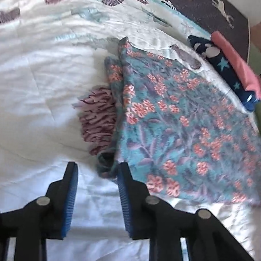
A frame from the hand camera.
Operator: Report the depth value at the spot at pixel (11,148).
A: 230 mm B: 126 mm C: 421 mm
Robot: B
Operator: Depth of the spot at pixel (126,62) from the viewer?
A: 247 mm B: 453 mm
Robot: A
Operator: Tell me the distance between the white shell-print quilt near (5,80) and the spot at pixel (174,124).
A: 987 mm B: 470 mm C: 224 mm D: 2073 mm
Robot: C
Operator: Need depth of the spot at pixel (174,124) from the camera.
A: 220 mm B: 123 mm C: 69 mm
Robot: A
